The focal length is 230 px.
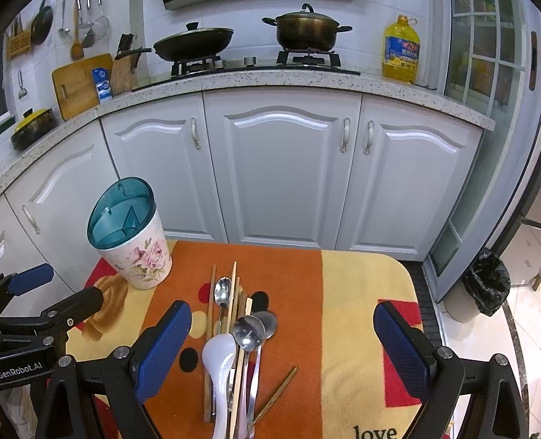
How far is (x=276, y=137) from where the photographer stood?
2.122 ft

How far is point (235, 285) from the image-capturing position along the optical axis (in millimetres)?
327

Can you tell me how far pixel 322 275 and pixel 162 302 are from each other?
252mm

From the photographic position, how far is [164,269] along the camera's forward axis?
1.115 ft

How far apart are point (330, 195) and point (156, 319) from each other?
2.084 feet

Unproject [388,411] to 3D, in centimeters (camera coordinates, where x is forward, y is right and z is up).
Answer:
(17.3, 13.9, -22.3)

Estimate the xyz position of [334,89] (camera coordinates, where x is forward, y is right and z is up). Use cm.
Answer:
(52.3, 16.5, 34.9)

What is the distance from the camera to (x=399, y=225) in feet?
2.58

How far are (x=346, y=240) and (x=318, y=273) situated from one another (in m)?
0.58

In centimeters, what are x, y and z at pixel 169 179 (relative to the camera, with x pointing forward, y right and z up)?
(79.5, -37.8, 15.4)

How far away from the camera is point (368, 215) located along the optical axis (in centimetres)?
77.7

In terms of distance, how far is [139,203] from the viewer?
1.089 feet

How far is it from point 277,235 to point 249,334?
67.5 cm

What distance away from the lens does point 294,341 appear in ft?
0.86

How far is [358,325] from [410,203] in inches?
24.30

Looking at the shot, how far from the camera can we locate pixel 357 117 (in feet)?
1.85

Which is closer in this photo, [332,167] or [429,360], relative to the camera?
[429,360]

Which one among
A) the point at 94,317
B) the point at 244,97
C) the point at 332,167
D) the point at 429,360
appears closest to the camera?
the point at 429,360

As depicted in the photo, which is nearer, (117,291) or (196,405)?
(196,405)

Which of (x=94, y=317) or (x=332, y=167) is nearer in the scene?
(x=94, y=317)

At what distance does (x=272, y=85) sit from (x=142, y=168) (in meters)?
0.56

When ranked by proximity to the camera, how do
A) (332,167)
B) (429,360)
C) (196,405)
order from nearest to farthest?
1. (429,360)
2. (196,405)
3. (332,167)

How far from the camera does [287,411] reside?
0.19 meters
